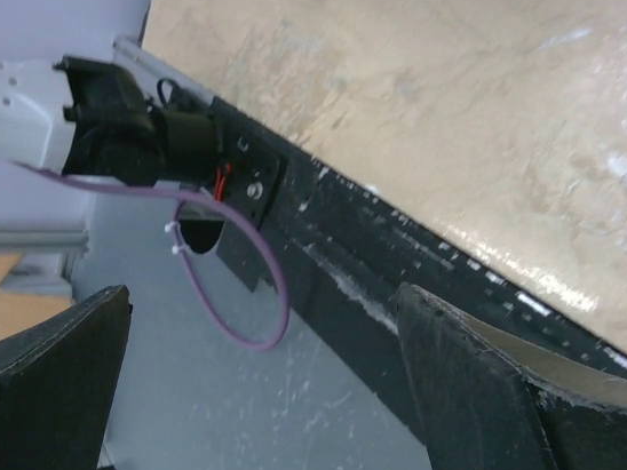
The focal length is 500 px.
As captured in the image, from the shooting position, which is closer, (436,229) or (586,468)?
(586,468)

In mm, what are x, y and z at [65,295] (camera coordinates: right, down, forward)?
(-366, 90, 699)

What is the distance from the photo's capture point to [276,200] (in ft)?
1.323

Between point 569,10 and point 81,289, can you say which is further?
point 81,289

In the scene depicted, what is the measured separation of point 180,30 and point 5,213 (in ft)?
1.164

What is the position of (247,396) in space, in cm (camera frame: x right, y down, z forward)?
(-5.8, 14.0, 42.7)

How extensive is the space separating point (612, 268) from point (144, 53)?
1.753 feet

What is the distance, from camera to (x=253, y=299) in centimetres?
42.2

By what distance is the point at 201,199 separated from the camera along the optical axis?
40.0 cm

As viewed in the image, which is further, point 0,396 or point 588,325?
point 588,325

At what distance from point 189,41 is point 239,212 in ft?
0.695

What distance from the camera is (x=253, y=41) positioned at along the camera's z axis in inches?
16.98

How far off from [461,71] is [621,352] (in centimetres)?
16.6

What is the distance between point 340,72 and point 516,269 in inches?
7.18

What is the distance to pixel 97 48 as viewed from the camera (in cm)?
62.3

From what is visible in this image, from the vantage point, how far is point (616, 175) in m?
0.238

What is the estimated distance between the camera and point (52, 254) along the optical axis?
68.6 cm

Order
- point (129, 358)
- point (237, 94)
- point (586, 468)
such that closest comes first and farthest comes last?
point (586, 468) < point (237, 94) < point (129, 358)

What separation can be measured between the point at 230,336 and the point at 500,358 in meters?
0.368

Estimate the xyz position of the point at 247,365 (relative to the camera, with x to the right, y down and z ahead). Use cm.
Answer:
(-5.8, 11.3, 42.7)

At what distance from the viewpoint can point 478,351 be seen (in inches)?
3.84

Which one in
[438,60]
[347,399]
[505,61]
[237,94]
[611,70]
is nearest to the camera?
[611,70]

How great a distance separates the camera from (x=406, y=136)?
0.319m
